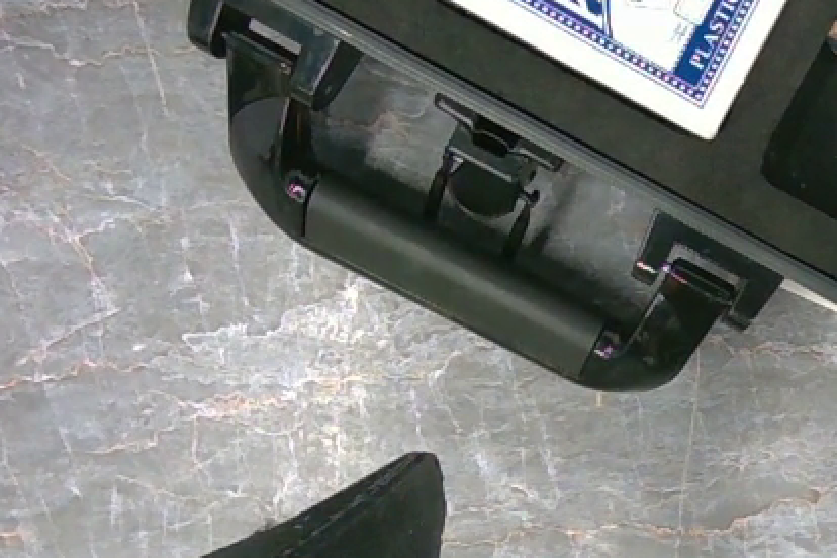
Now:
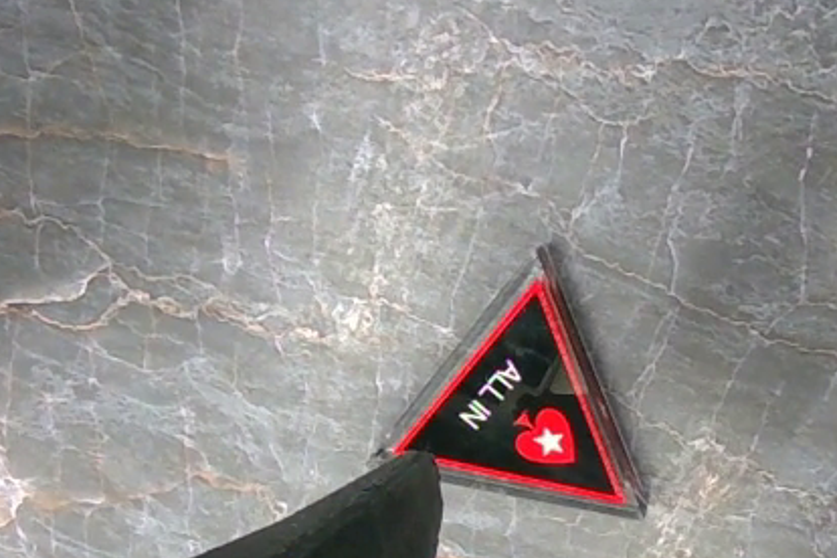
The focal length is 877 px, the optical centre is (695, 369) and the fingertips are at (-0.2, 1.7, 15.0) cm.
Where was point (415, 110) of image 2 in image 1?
[143, 463]
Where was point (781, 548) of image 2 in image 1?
out of view
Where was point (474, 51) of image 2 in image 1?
[170, 415]
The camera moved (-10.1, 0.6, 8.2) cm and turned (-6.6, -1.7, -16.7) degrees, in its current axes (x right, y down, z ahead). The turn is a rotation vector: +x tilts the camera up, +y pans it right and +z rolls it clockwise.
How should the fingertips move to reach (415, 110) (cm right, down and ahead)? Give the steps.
In image 1: (143, 463)
Lens distortion: small
With the camera's turn undone = (143, 463) rotated by (6.6, 1.7, 16.7) degrees = (187, 206)
Disparity in x = 187 - 415 = -228 px
Pixels from centre = 187 - 695 = -508 px
Depth = (focal length * move right - pixels from centre * move ahead) / disparity = (877 * (-10.1) - (-508) * 8.2) / (-228) = (-8857.7 - (-4165.6)) / (-228) = -4692.1 / (-228) = 20.6 cm
Right of the camera = (x - centre x) * depth / focal length = (415 - 695) * 20.6 / 877 = -6.6 cm
Down from the camera = (y - centre y) * depth / focal length = (110 - 369) * 20.6 / 877 = -6.1 cm
From the fingertips = (right, down, depth) - fingertips = (-6.6, -6.1, 20.6) - (-0.2, 1.7, 15.0) = (-6.4, -7.8, 5.6) cm
Between the fingers? no
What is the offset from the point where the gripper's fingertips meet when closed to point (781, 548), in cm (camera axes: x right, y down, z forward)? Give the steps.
In image 1: out of view, so can't triangulate
Depth by eye ≈ 22.5 cm
Right of the camera = (x - centre x) * depth / focal length = (781 - 695) * 22.5 / 877 = 2.2 cm
Down from the camera = (y - centre y) * depth / focal length = (548 - 369) * 22.5 / 877 = 4.6 cm
From the fingertips = (right, down, depth) - fingertips = (2.2, 4.6, 22.5) - (-0.2, 1.7, 15.0) = (2.4, 2.9, 7.5) cm
Between the fingers? no
